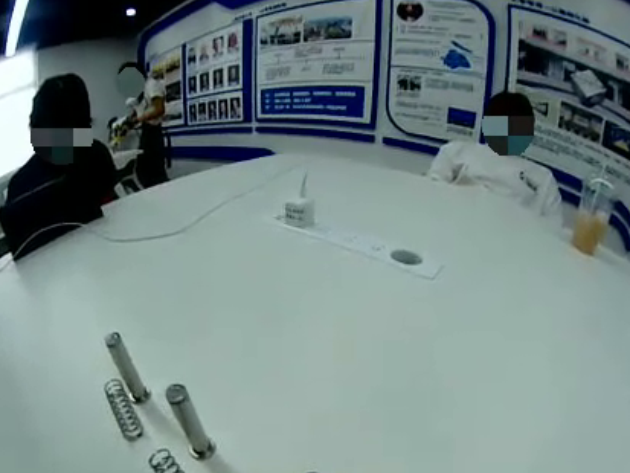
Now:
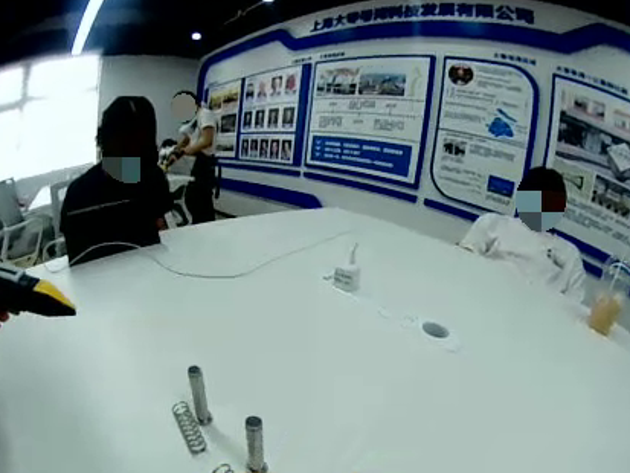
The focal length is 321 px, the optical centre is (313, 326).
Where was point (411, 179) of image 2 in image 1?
[366, 119]
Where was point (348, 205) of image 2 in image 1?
[303, 151]
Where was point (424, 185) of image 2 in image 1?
[381, 123]
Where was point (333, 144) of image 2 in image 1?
[282, 94]
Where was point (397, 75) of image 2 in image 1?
[342, 18]
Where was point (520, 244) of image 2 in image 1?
[490, 168]
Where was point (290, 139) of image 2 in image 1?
[238, 96]
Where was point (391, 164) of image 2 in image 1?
[344, 106]
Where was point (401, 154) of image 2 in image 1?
[354, 96]
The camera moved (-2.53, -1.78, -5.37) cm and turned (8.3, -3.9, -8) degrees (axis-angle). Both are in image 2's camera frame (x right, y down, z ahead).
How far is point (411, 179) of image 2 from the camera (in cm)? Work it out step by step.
In image 1: (366, 119)
Lens distortion: too large to triangulate
Depth by eye ≈ 208.9 cm
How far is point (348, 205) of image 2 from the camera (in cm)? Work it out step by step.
In image 1: (303, 151)
Lens distortion: too large to triangulate
Depth by eye ≈ 259.6 cm
